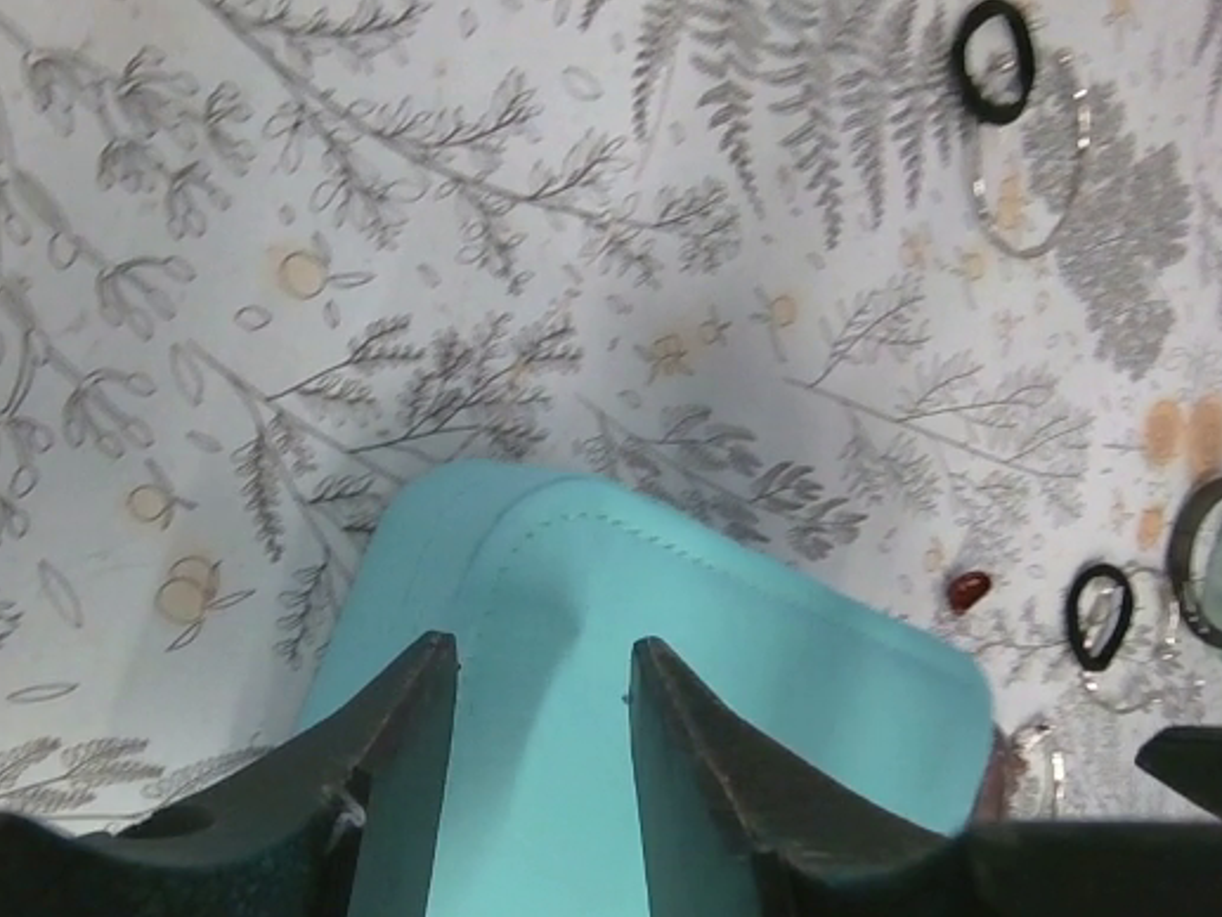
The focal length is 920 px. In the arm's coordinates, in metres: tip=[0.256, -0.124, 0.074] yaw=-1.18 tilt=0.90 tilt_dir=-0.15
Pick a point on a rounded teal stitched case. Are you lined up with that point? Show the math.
Rounded teal stitched case: pixel (544, 566)
Where the gripper would land if it went straight down: (497, 644)
Offset right in the image ≈ 0.009 m
Offset up in the image ≈ 0.012 m
Image right, in the arm's axes = (cos(yaw), sin(yaw)) = (cos(-1.18), sin(-1.18)) = (0.381, -0.925)
Image up, in the arm's axes = (-sin(yaw), cos(yaw)) = (0.925, 0.381)
Move = offset right · image right + offset up · image up = 0.009 · (0.381, -0.925) + 0.012 · (0.925, 0.381) = (0.015, -0.004) m
Target = tip + move = (0.256, -0.124) + (0.015, -0.004) = (0.271, -0.128) m
Distance to move = √(0.015² + (-0.004)²) = 0.016 m
Lined up (within 0.02 m)? 0.016 < 0.02, so yes
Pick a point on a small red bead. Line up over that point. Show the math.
Small red bead: pixel (970, 587)
Where the gripper would land if it went straight down: (497, 644)
Offset right in the image ≈ 0.208 m
Offset up in the image ≈ -0.018 m (measured in the arm's xy plane; from this camera angle, the point appears above the landing spot)
Image right, in the arm's axes = (cos(yaw), sin(yaw)) = (cos(-1.18), sin(-1.18)) = (0.381, -0.925)
Image up, in the arm's axes = (-sin(yaw), cos(yaw)) = (0.925, 0.381)
Move = offset right · image right + offset up · image up = 0.208 · (0.381, -0.925) + (-0.018) · (0.925, 0.381) = (0.063, -0.199) m
Target = tip + move = (0.256, -0.124) + (0.063, -0.199) = (0.319, -0.323) m
Distance to move = √(0.063² + (-0.199)²) = 0.209 m
Already lined up (within 0.02 m)? 0.209 ≥ 0.02, so no
